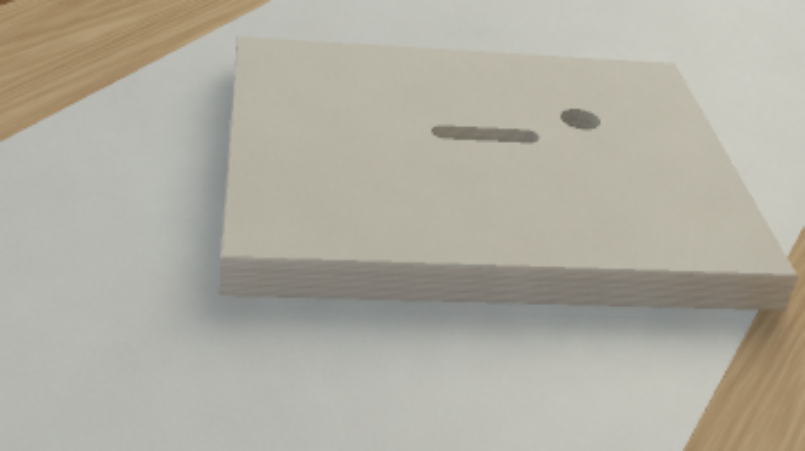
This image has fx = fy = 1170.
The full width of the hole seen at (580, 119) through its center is 13 millimeters.
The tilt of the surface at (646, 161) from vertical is 90°.
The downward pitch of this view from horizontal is 35°.
